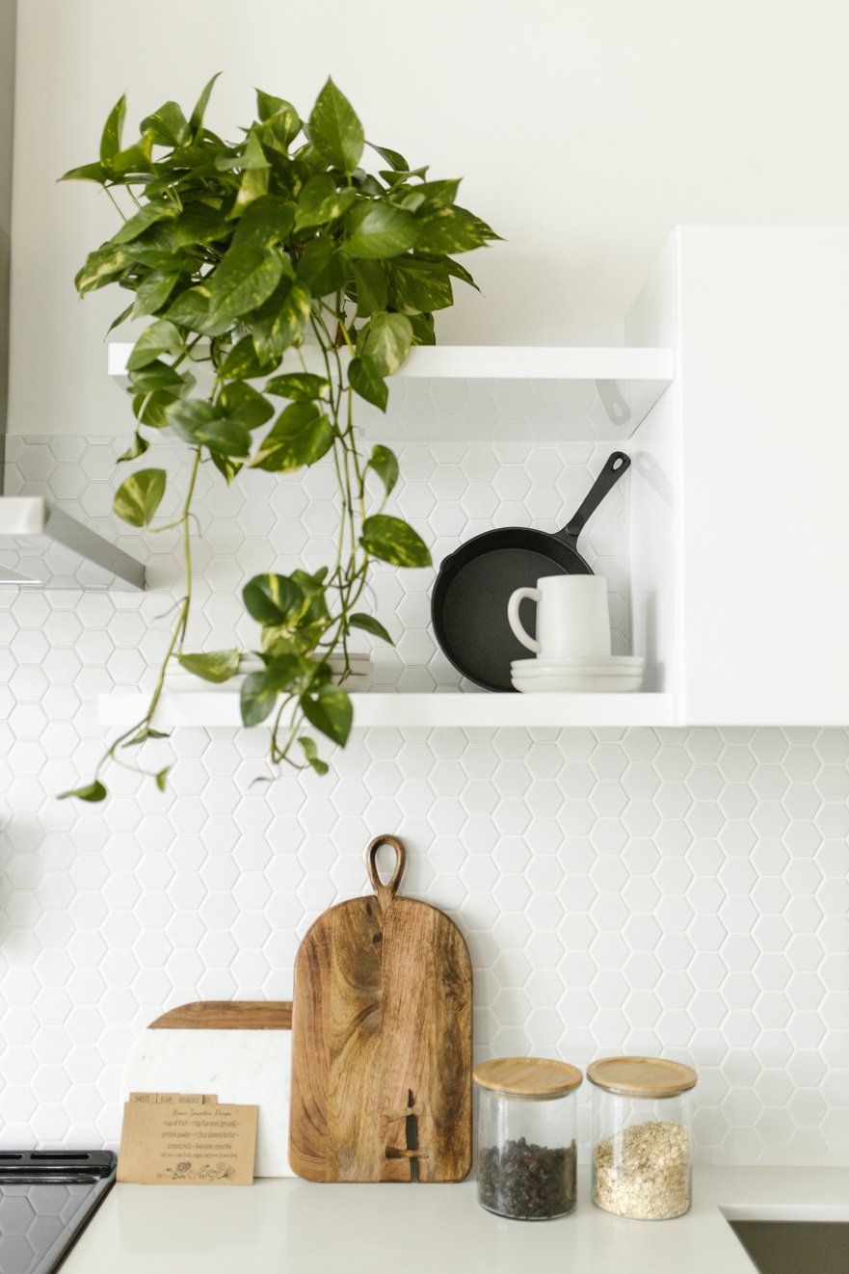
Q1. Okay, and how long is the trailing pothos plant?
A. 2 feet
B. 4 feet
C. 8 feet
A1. A

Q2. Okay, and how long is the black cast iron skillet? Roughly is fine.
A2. 1 foot

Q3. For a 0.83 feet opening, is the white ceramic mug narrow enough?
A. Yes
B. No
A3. A

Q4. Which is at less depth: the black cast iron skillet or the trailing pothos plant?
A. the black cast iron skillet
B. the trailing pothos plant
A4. B

